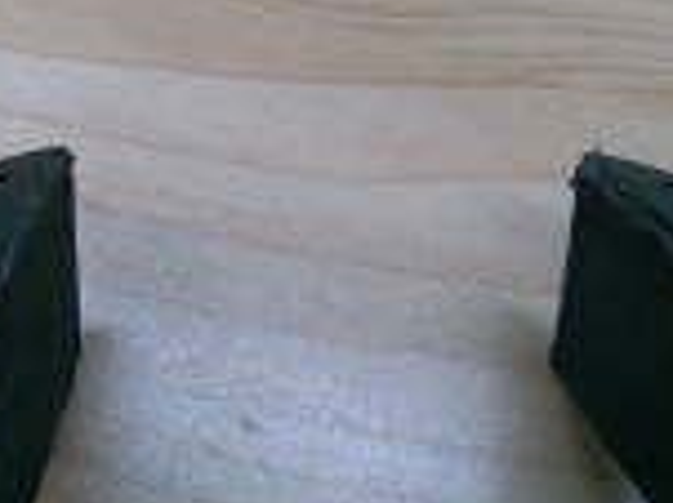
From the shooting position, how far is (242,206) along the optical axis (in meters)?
0.117

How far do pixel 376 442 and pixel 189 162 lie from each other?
42mm

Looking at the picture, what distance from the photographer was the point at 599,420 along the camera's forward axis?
0.097m

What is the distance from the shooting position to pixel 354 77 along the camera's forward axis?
0.427 feet

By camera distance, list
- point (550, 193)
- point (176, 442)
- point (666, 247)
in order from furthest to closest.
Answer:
point (550, 193) > point (176, 442) > point (666, 247)

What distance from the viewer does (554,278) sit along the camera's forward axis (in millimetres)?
116

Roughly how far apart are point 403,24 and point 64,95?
0.158 ft

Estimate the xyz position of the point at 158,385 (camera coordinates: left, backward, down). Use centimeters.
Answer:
(1.9, -10.3, 1.4)

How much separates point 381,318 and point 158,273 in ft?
0.085

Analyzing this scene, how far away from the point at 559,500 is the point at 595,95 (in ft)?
0.186

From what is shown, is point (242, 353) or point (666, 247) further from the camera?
point (242, 353)

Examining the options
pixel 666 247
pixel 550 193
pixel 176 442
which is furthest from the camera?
pixel 550 193

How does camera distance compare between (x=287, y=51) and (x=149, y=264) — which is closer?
(x=149, y=264)

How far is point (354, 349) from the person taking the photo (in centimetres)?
10.8

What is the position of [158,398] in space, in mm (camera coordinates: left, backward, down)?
(19, -103, 16)

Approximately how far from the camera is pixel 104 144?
120 millimetres

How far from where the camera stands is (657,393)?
80mm

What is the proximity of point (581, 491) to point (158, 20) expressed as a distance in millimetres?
82

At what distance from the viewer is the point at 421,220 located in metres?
0.118

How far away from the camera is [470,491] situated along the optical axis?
0.101 metres

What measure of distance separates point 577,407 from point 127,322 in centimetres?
4.9

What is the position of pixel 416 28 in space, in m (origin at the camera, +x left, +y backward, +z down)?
(-0.011, -0.136, -0.031)

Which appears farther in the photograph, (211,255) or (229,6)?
(229,6)
